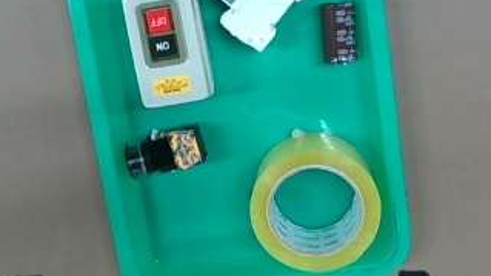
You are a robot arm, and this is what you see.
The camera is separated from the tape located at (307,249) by 20.5 inches.
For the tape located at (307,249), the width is 4.3 inches.
